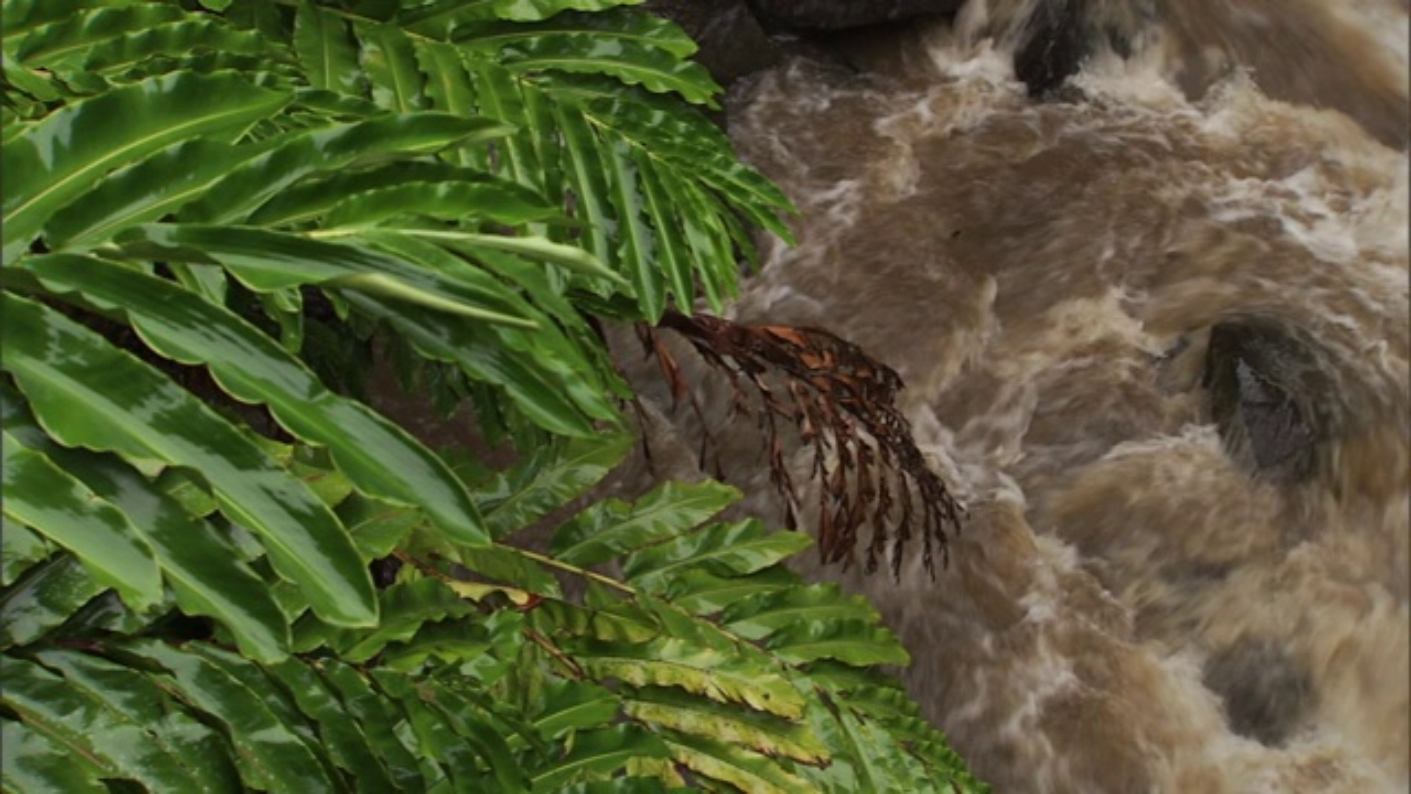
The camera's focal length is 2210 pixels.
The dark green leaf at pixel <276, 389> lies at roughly 1.7 meters from the camera.
